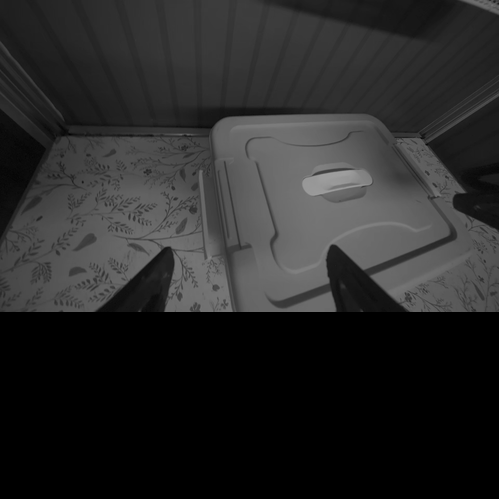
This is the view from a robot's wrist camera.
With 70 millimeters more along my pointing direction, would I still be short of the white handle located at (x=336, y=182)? yes
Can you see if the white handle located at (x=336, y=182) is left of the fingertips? no
